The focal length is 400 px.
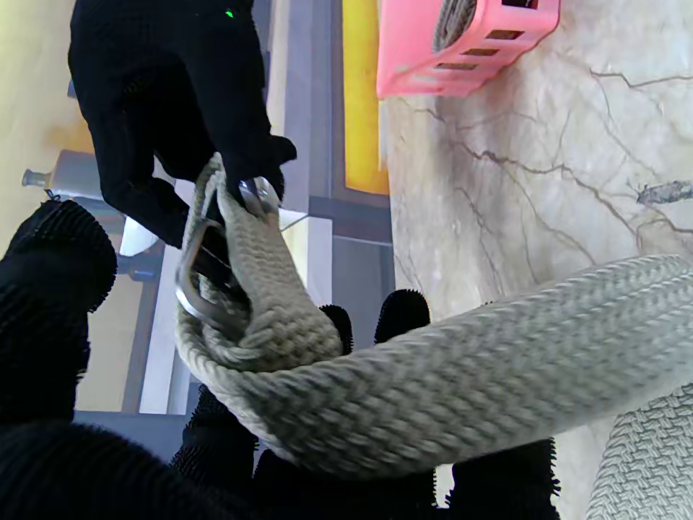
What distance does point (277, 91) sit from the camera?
56.4 cm

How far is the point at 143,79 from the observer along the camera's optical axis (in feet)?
0.48

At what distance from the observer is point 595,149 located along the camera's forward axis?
0.23 meters

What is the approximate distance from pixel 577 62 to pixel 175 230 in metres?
0.24

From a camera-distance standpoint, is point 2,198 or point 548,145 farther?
point 2,198

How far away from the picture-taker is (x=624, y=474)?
18.4cm

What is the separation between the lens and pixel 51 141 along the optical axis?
16.88 inches

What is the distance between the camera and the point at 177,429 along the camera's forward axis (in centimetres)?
36.4

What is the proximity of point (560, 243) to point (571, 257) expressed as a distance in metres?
0.01

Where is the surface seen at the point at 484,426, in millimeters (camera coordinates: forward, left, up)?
(84, -28, -34)

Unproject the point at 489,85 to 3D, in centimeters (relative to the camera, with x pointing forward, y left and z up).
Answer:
(33.2, -10.9, 13.6)

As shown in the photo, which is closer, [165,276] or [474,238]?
[474,238]

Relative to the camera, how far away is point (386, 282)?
52.0 centimetres

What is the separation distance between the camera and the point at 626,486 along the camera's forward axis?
0.18 metres

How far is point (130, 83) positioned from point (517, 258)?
25.1 centimetres

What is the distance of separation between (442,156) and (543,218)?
6.51 inches

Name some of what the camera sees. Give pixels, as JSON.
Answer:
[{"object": "metal buckle", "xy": [193, 293]}, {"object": "belt", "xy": [473, 374]}]
